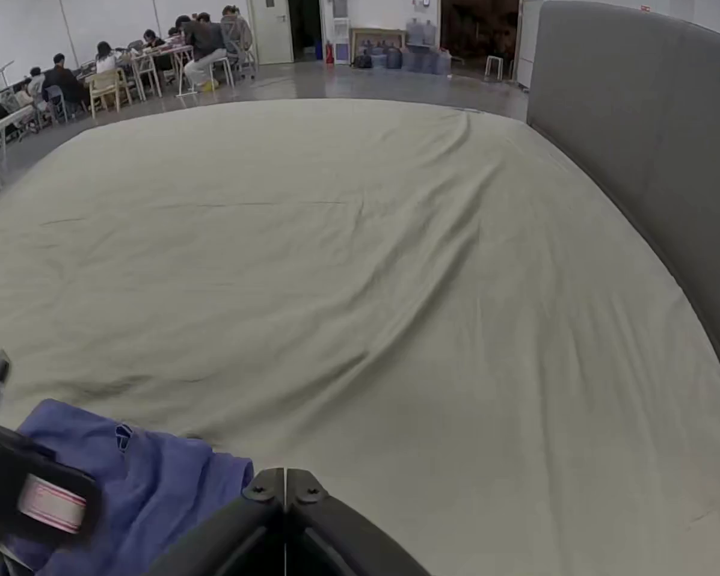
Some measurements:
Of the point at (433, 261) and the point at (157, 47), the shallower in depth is the point at (433, 261).
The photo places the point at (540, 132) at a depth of 108.1 cm.
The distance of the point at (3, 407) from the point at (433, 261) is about 59.9 cm.
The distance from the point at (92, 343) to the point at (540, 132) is 140.0 cm.
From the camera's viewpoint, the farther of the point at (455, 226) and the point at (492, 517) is the point at (455, 226).
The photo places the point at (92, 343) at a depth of 32.2 cm.
